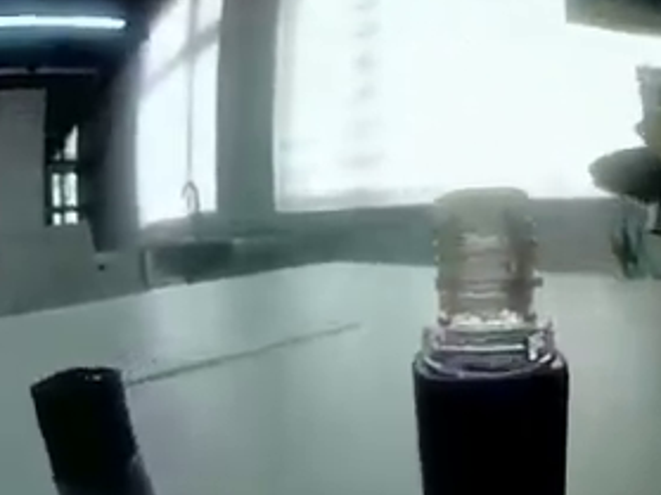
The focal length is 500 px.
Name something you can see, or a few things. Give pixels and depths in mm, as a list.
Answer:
- dark cosmetic bottle (489, 444): 82 mm

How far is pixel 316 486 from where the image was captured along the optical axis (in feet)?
0.70

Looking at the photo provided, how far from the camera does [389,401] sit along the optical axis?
0.32 m

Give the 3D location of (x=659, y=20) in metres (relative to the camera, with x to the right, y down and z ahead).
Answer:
(0.542, -0.430, 0.682)

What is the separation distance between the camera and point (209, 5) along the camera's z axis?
9.603 feet

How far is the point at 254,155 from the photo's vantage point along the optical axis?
96.52 inches

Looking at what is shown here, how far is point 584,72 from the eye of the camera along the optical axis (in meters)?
1.15

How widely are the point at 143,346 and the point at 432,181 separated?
4.035ft

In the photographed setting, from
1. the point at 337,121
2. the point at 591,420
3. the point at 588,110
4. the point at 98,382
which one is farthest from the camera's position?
the point at 337,121

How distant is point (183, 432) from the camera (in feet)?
0.95

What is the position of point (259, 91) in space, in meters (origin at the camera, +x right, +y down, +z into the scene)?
(-0.382, -0.771, 2.414)

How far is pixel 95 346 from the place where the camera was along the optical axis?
21.65 inches

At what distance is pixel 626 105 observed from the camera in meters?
1.07

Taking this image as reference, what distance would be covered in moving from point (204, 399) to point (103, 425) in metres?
0.24

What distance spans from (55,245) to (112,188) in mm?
3499

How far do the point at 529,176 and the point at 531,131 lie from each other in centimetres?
12.9

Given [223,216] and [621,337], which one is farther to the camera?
[223,216]

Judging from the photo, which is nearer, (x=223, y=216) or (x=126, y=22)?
(x=223, y=216)
